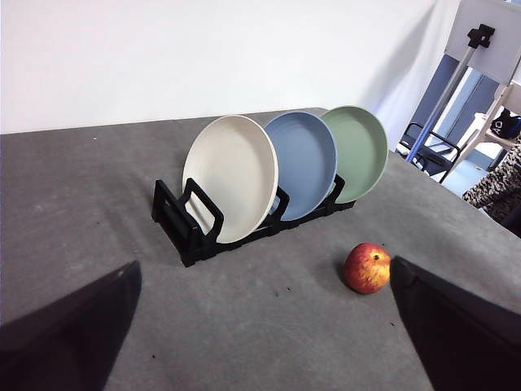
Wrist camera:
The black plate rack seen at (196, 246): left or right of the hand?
left
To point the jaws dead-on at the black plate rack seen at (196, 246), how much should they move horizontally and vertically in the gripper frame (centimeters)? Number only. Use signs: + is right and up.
[-10.4, -19.1]
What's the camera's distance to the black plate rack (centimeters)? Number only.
55.0
